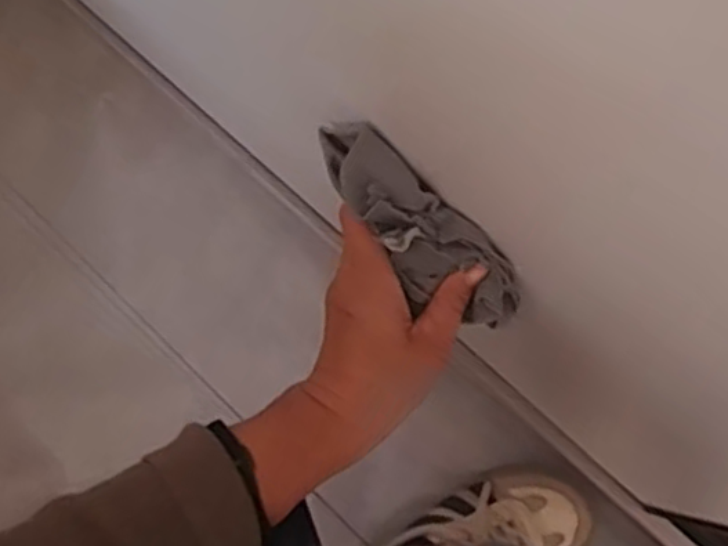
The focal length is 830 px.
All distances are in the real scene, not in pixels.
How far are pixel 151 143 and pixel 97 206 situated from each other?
0.316 ft

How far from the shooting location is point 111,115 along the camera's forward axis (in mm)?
948

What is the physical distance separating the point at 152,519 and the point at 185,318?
51.5 cm

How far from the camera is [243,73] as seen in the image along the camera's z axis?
2.870 ft

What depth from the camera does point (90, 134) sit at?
3.101ft

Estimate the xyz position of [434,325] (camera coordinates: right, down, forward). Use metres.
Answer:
(0.038, 0.028, 0.466)

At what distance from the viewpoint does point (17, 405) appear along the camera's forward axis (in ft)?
2.963

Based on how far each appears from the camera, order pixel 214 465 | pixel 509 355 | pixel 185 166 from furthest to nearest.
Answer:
pixel 185 166 > pixel 509 355 > pixel 214 465

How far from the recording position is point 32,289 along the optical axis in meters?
0.924

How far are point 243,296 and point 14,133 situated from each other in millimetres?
335

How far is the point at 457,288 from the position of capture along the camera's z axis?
0.469 meters

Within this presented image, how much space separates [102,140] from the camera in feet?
3.102

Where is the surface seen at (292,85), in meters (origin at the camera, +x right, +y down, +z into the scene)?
(-0.079, -0.207, 0.888)

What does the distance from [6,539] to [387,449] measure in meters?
0.503

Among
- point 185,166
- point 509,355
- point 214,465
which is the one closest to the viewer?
point 214,465

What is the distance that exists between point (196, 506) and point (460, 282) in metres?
0.182

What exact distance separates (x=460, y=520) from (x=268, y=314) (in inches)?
11.28

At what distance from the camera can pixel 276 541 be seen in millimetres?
470

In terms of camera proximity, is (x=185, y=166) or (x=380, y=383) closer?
(x=380, y=383)

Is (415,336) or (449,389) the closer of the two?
(415,336)

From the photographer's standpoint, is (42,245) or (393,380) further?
(42,245)

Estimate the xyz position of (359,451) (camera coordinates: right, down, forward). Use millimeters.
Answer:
(-3, 93, 453)

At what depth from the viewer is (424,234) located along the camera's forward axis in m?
0.456
